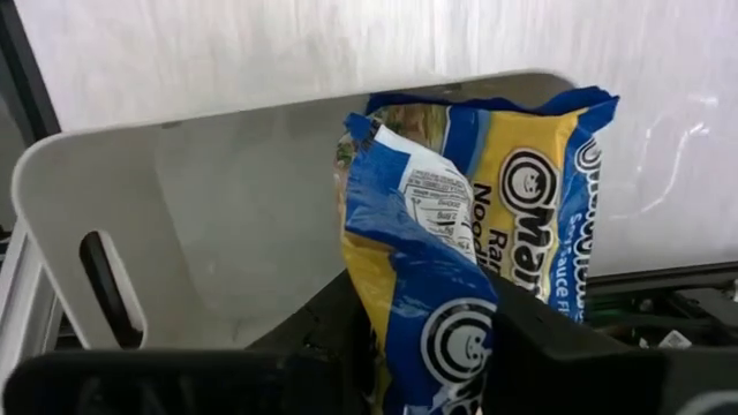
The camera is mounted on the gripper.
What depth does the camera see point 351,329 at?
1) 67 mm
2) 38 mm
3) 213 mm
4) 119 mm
1) 67 mm
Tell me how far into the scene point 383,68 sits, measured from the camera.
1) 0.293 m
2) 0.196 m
2) 0.196 m
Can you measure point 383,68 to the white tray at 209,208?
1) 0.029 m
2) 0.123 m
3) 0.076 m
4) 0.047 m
2) 0.123 m
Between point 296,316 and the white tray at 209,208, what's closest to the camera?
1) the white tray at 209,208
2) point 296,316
2) point 296,316
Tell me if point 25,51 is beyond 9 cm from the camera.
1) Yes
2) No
1) Yes
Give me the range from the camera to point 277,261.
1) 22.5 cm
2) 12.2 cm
1) 22.5 cm
